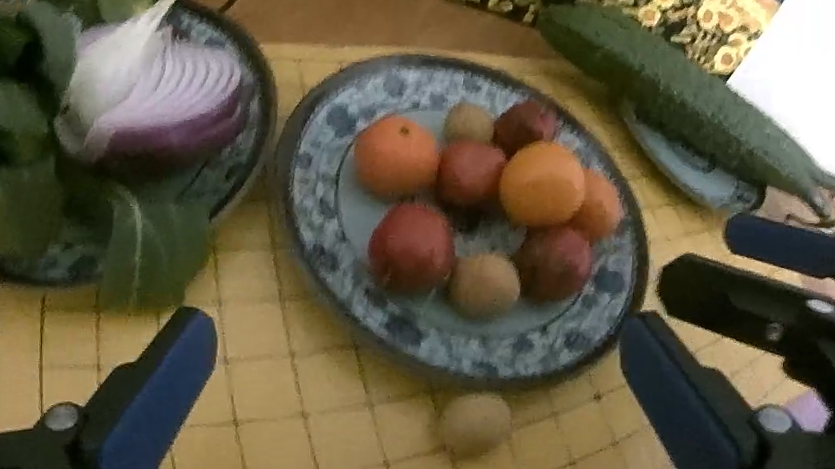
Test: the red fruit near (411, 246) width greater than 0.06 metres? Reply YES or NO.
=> NO
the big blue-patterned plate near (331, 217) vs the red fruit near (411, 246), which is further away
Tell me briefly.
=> Probably the big blue-patterned plate.
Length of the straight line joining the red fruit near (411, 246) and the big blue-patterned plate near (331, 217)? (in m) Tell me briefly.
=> ~0.043 metres
